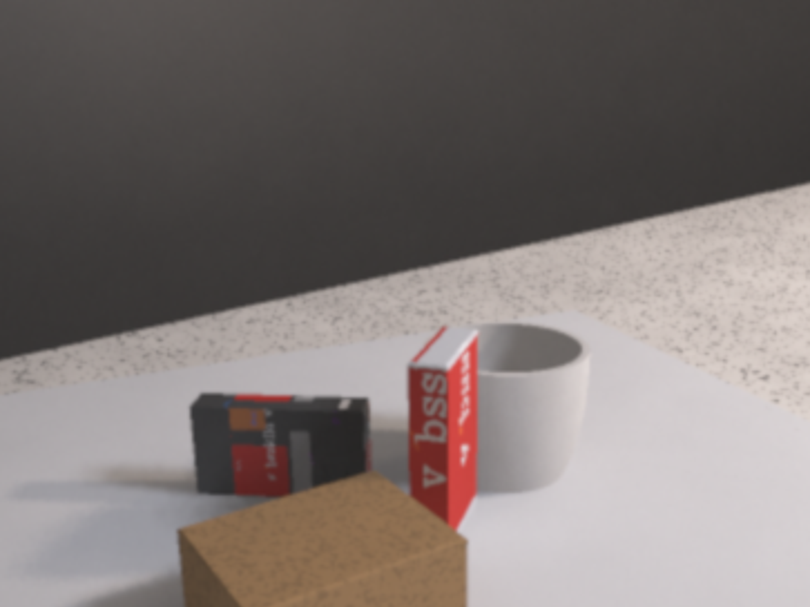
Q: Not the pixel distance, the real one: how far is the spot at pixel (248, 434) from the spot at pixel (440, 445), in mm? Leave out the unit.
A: 83
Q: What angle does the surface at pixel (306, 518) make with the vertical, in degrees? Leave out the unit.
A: 90
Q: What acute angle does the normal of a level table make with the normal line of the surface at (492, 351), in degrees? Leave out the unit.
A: 88
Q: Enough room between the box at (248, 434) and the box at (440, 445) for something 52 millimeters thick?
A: no
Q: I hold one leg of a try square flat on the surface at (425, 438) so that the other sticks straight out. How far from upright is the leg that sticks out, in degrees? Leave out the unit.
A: 90
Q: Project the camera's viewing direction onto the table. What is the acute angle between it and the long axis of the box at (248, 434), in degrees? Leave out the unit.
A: 83
